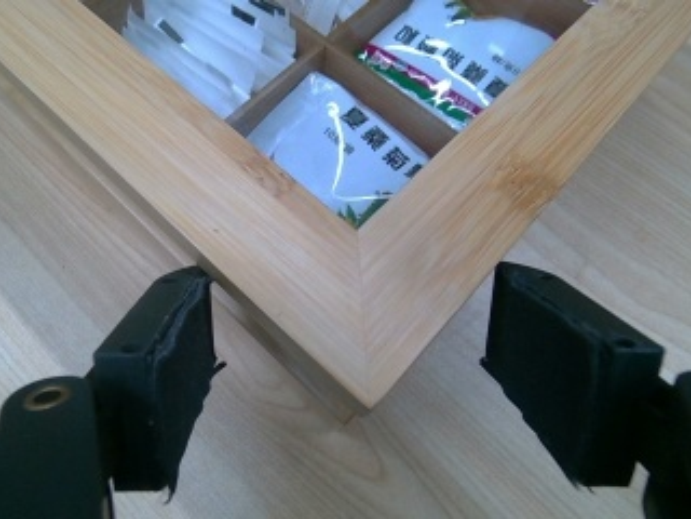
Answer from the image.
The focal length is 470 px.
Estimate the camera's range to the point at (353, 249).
0.089m
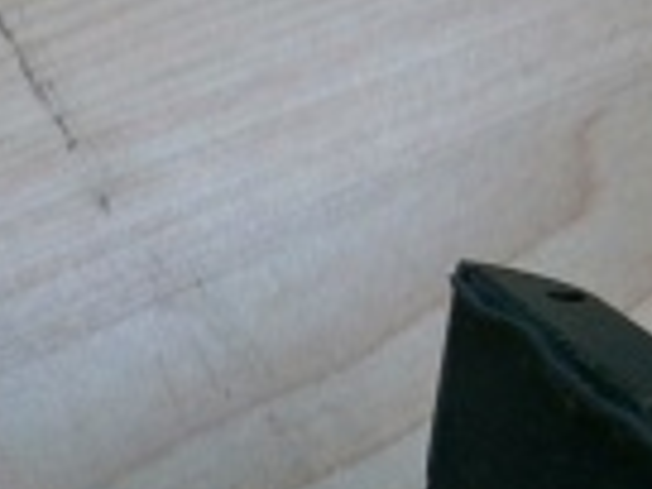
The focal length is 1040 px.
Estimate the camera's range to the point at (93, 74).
0.157m
